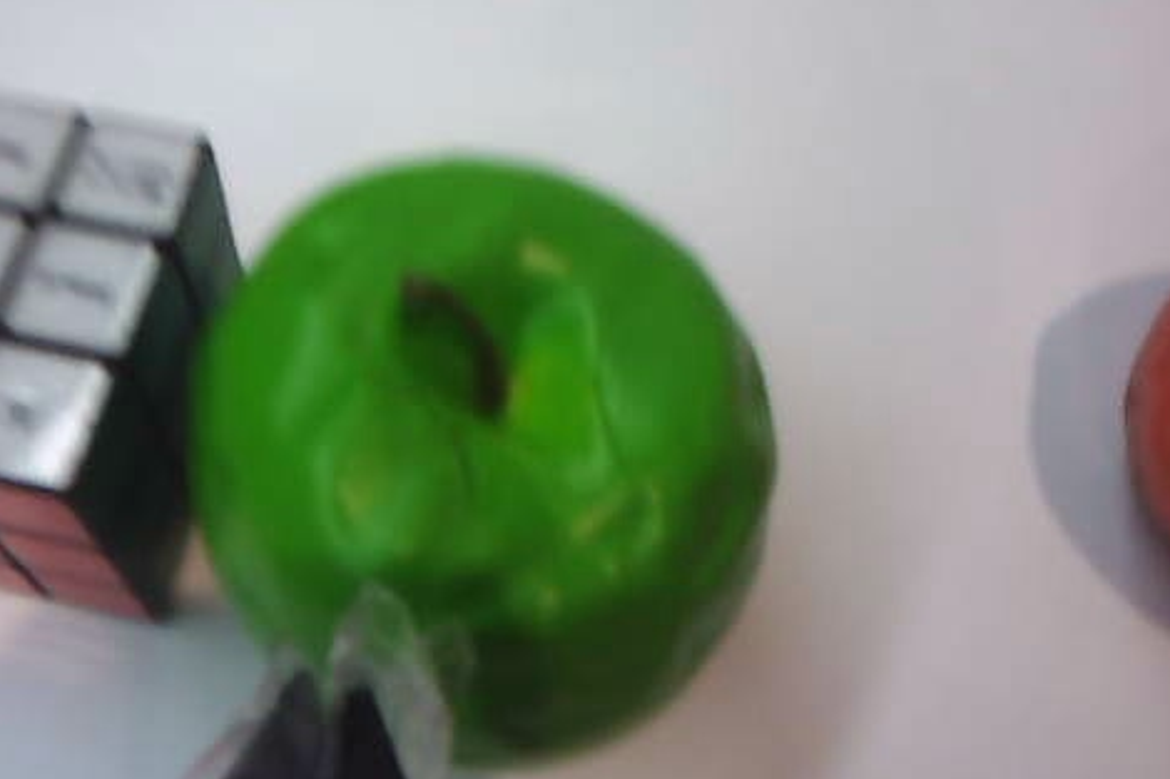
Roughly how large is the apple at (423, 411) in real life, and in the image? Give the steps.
Physical span ~ 7.4 cm
Endpoints: (234, 295), (737, 603)
Span in pixels = sqrt((737 - 234)**2 + (603 - 295)**2) = 590 px
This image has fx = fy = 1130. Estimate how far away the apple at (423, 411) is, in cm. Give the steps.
Depth = focal length * physical span / span in pixels = 1130 * 7.4 / 590 = 14.2 cm
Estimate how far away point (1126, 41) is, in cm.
25.6
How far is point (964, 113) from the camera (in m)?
0.245
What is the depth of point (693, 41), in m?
0.253
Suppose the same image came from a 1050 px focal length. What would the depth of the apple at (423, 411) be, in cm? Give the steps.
Depth = focal length * physical span / span in pixels = 1050 * 7.4 / 590 = 13.2 cm
